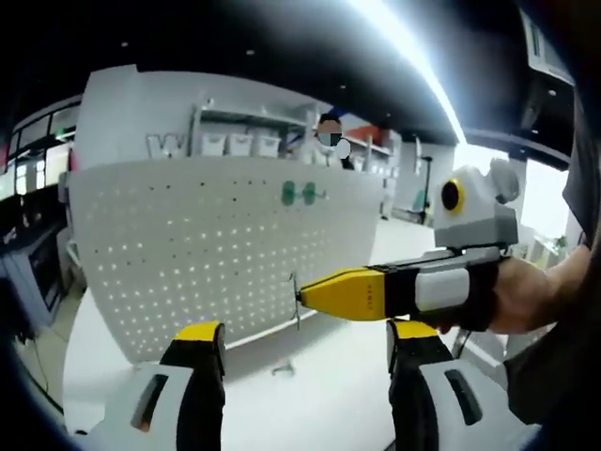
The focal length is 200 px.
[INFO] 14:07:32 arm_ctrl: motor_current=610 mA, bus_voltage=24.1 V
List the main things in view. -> Pegboard, grippers, white table, shelves, bins, ceiling light
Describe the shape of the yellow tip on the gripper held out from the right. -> It is a wedge that tapers towards its end.
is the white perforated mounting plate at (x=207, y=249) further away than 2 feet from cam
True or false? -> false
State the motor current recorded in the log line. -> The motor current recorded is 610 mA.
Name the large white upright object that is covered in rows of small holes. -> It is a pegboard.
